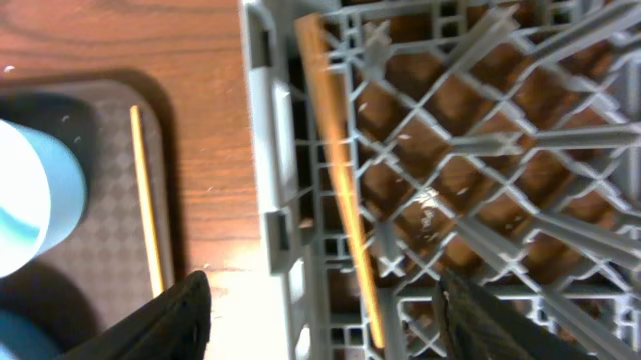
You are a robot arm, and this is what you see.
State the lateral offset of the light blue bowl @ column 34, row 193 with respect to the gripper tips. From here, 245 mm to the left.
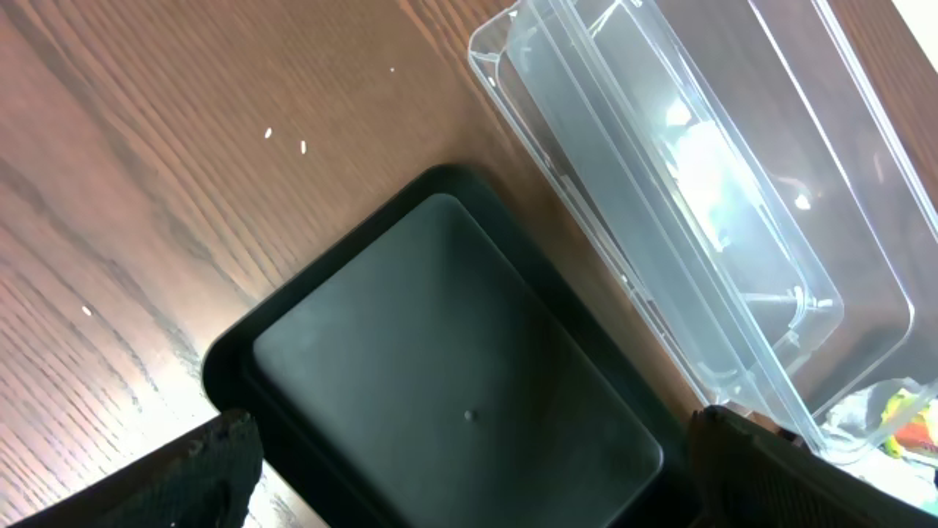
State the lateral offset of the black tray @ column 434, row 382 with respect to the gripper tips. From here, 23 mm to the left.
